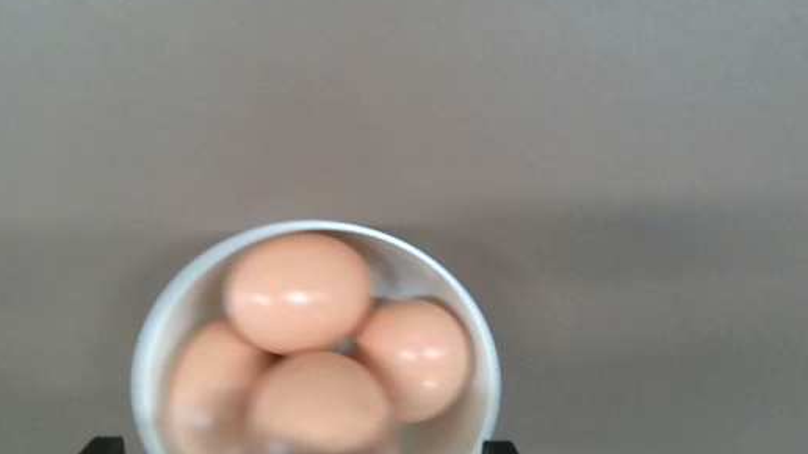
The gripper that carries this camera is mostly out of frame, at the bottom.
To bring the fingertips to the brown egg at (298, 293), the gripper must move 0.005 meters to the left, 0.037 meters up and 0.033 meters forward.
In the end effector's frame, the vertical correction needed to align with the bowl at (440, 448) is 0.021 meters down.
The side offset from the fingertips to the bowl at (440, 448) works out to 0.043 meters to the right.
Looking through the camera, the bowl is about 0.211 meters away.
